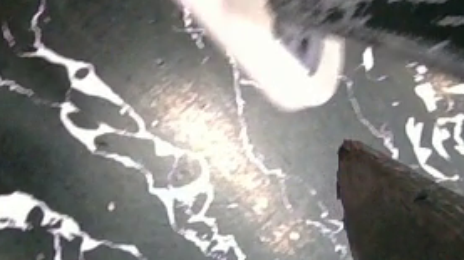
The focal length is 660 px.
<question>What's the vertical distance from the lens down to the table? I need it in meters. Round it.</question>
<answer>About 0.27 metres.</answer>
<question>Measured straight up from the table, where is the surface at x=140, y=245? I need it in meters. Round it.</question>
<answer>About 0.00 metres.</answer>
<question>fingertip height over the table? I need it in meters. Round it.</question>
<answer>About 0.13 metres.</answer>
